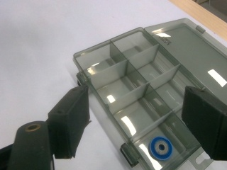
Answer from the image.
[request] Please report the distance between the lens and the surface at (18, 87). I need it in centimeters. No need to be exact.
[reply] About 24 cm.
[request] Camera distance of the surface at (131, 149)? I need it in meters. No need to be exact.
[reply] I'd say 0.16 m.
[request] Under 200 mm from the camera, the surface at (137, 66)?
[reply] no
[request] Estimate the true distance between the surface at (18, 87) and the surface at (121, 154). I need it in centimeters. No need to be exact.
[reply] Approximately 18 cm.
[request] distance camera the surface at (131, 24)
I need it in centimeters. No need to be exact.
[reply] It's roughly 33 cm from the lens.
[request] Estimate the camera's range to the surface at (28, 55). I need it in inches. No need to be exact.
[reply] 11 in from the camera.
